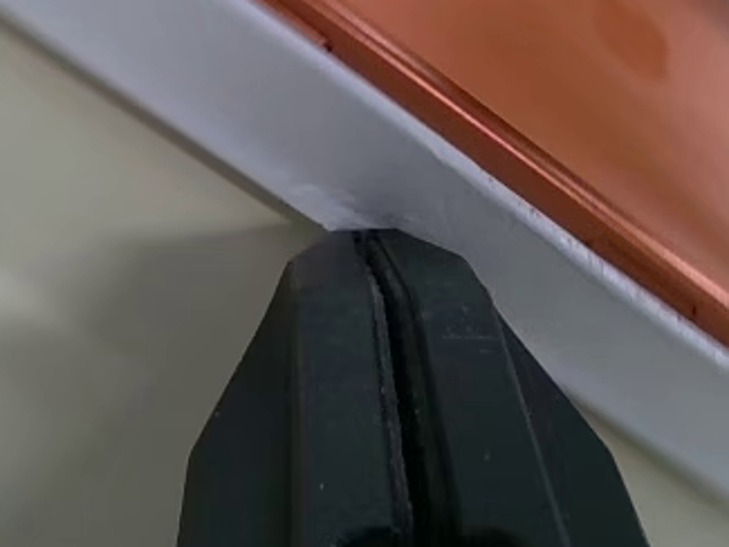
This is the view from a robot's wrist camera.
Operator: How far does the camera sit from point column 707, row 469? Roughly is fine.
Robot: 12 cm
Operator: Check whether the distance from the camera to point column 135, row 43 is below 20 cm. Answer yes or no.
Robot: yes
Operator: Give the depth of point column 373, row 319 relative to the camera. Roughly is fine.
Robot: 7 cm
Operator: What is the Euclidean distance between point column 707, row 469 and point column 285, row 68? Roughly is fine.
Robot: 7 cm
